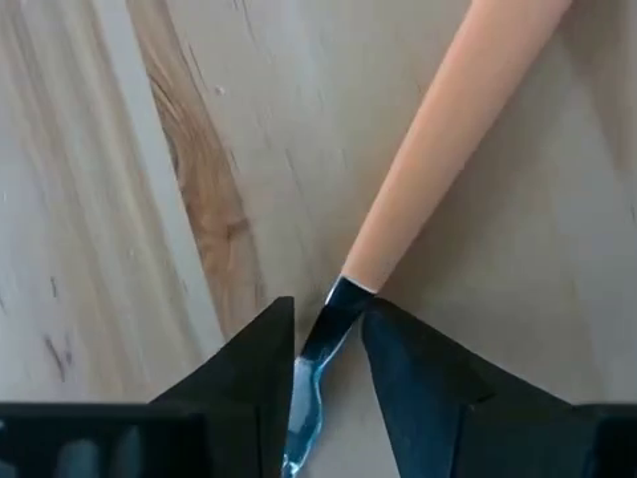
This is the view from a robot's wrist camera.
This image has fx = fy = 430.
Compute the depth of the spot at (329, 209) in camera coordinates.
104 mm

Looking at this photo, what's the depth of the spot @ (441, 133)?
94 mm

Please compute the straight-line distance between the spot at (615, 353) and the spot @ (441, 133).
64 mm

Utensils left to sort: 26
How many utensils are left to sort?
26 utensils

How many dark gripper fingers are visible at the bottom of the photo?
There are two gripper fingers.

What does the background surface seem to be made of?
Wood

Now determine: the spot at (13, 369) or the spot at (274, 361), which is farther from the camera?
the spot at (13, 369)

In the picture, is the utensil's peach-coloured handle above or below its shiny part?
Above

